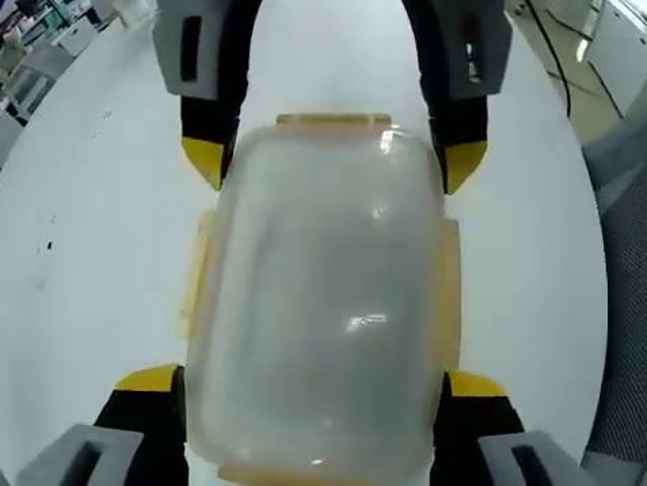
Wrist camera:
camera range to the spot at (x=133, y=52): 38.6 centimetres
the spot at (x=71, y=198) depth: 25.9 centimetres
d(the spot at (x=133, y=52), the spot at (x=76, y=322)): 51.9 centimetres
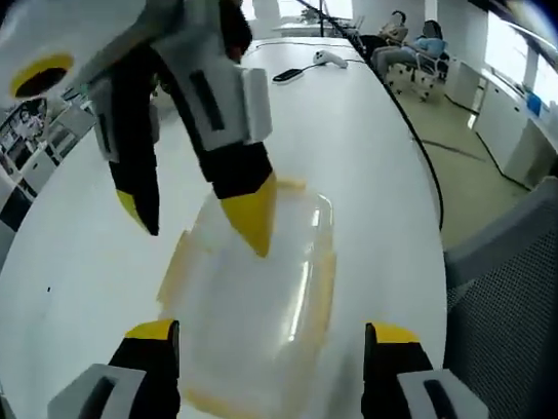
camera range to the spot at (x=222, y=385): 14.3 centimetres
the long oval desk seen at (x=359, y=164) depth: 29.6 centimetres
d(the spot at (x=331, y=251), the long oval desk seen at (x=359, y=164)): 14.6 centimetres
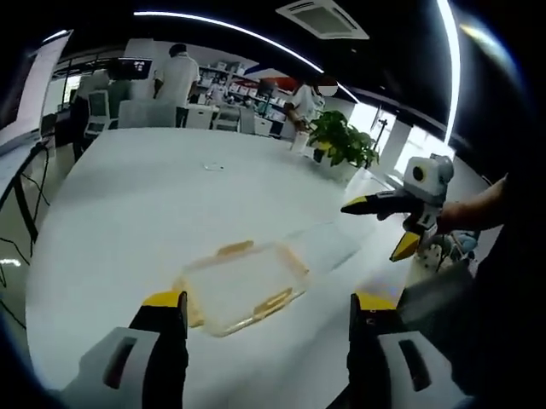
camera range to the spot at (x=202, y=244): 27.4 centimetres
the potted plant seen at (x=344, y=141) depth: 74.4 centimetres
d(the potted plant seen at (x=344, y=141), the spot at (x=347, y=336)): 77.9 centimetres
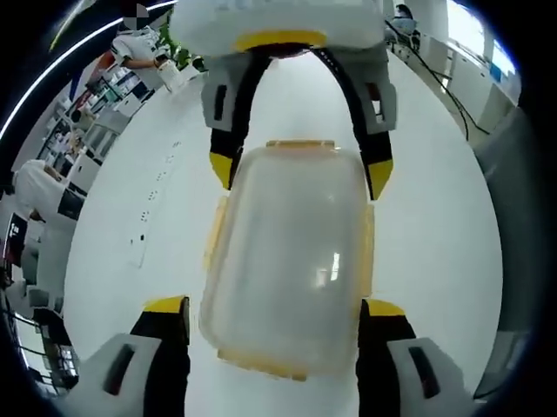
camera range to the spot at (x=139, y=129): 48.9 centimetres
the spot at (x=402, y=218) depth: 17.2 centimetres
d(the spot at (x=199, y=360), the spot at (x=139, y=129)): 72.1 centimetres
